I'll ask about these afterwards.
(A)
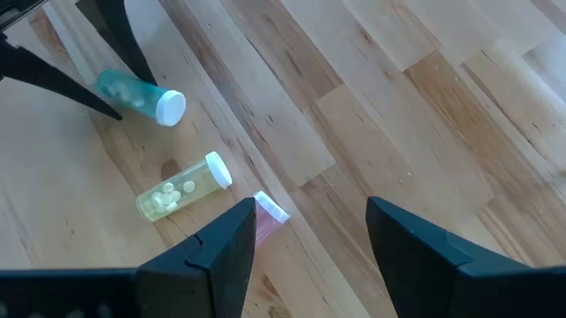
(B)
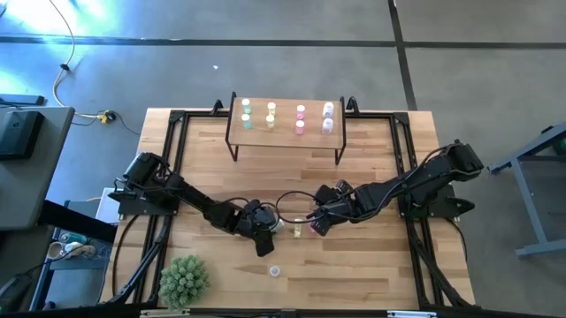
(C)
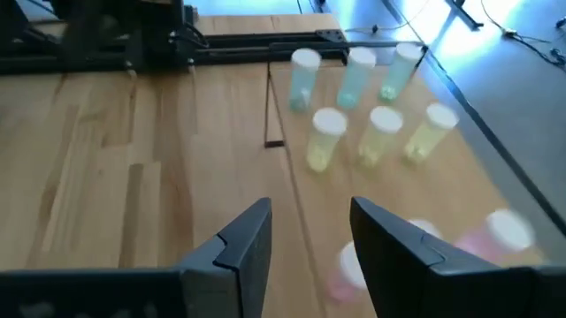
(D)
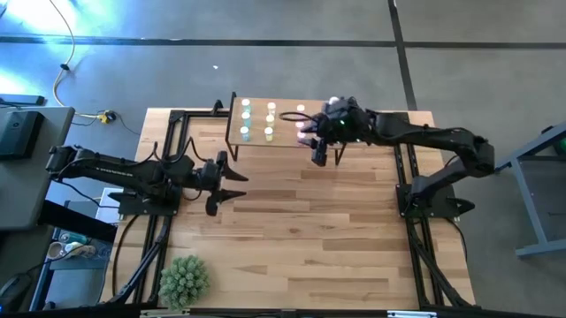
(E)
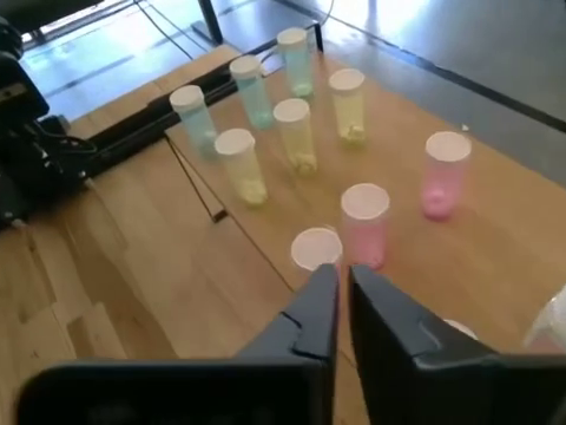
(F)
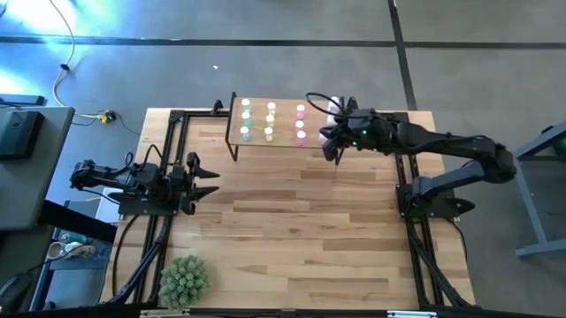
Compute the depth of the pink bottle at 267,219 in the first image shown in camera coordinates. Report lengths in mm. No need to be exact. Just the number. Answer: 207
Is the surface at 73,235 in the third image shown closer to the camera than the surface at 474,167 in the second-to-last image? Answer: No
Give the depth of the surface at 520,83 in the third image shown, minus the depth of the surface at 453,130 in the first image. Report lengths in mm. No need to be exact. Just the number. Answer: 1913
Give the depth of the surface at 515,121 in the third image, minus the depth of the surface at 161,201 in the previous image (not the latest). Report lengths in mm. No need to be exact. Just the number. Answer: 1333
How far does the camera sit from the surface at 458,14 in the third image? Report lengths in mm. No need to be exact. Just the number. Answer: 2690
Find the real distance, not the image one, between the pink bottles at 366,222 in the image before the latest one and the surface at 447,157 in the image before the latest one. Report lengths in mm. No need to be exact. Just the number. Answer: 67
